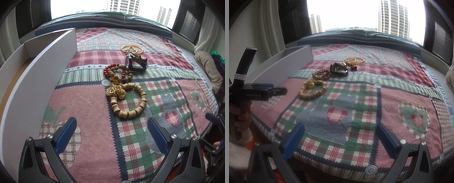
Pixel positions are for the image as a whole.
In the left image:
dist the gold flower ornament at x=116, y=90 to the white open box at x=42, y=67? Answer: Around 6.7 inches
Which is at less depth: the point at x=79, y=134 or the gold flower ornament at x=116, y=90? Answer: The point at x=79, y=134
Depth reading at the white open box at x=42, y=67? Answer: Around 5.0 inches
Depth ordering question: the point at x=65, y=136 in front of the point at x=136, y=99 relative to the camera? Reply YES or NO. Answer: YES
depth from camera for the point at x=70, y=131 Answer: Around 3.5 inches
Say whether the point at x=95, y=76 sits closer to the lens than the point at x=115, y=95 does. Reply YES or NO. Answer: NO
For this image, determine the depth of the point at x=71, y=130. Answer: Around 3.6 inches
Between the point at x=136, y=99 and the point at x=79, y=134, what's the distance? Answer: Around 5.8 inches
